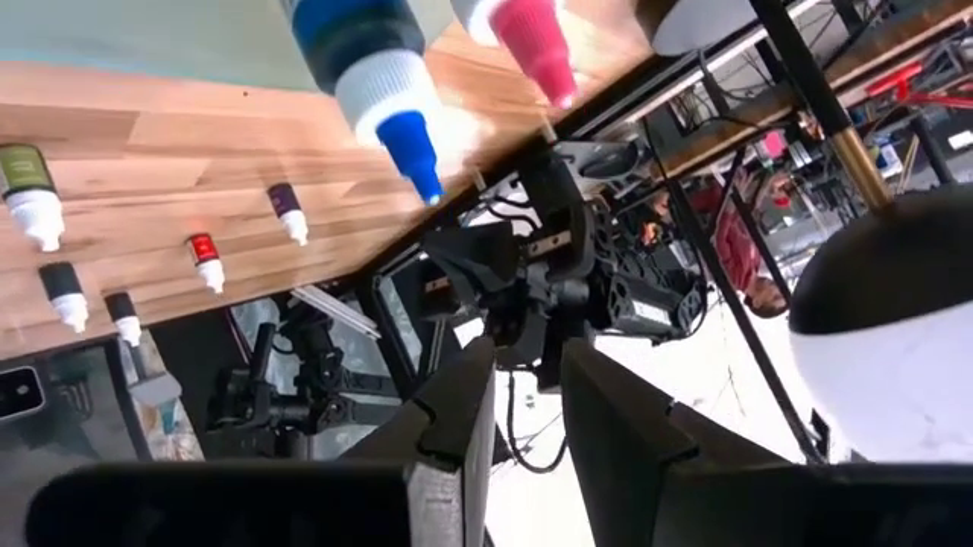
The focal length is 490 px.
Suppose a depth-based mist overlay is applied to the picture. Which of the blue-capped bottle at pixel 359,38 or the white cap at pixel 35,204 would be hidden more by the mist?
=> The white cap
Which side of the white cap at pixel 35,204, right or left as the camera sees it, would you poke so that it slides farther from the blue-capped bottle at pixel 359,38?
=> Right
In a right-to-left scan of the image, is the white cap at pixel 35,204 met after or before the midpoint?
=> After
